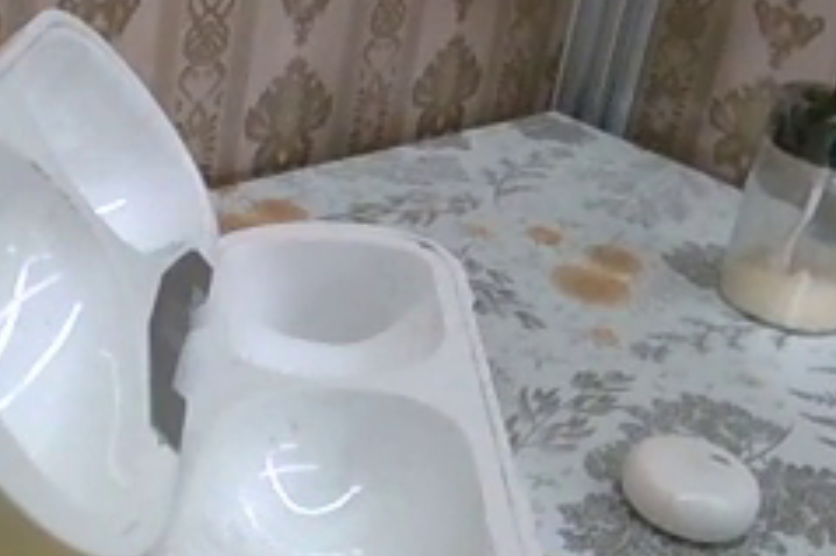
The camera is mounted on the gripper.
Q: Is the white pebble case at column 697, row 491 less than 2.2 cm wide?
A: no
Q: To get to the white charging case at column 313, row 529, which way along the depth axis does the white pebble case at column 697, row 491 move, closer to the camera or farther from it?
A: closer
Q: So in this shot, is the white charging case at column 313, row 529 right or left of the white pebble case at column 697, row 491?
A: left
